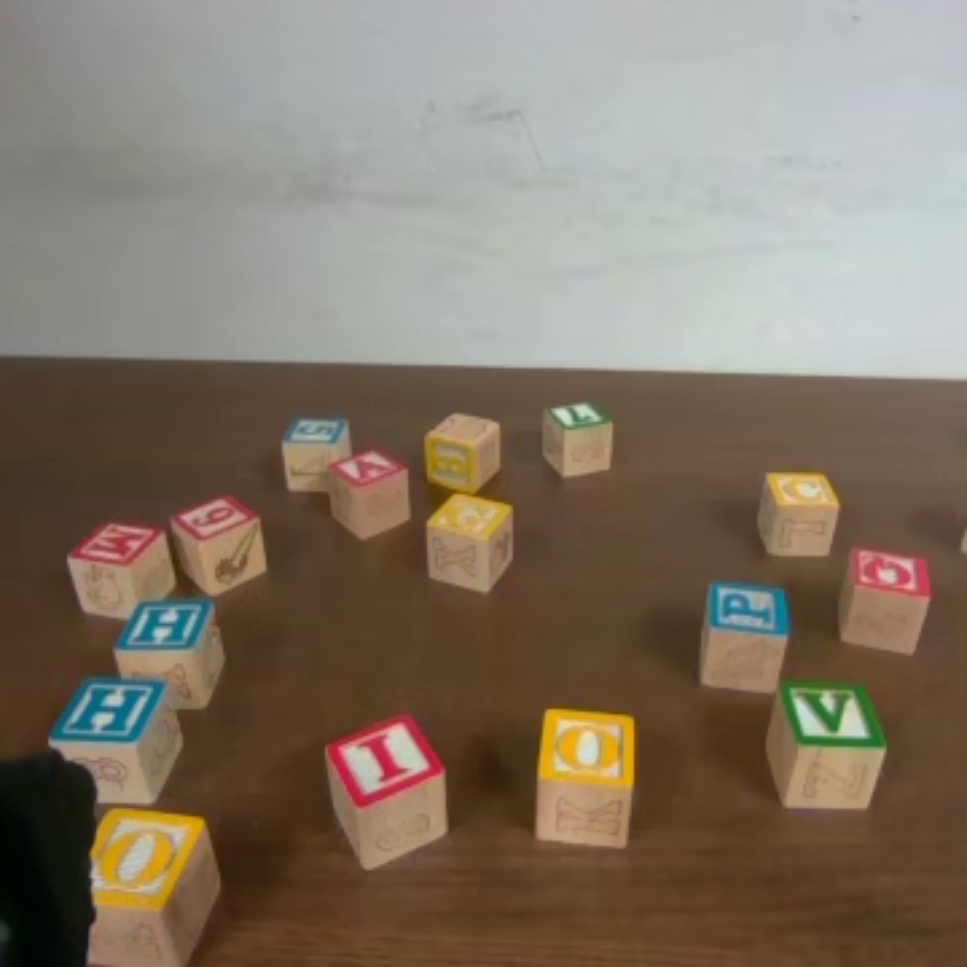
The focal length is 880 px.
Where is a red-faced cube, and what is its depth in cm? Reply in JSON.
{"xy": [119, 565], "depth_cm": 38.1}
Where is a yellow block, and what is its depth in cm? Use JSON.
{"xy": [589, 737], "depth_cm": 28.8}
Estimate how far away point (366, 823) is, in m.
0.269
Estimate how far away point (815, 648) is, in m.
0.375
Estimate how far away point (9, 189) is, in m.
0.606
